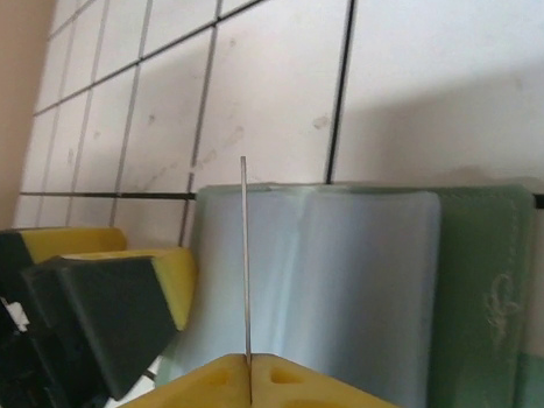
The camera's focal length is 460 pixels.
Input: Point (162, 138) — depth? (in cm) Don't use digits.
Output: twenty-nine centimetres
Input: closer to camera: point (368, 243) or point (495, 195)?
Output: point (495, 195)
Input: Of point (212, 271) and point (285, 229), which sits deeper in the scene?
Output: point (212, 271)
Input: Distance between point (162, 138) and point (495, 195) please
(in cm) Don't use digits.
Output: twenty-one centimetres
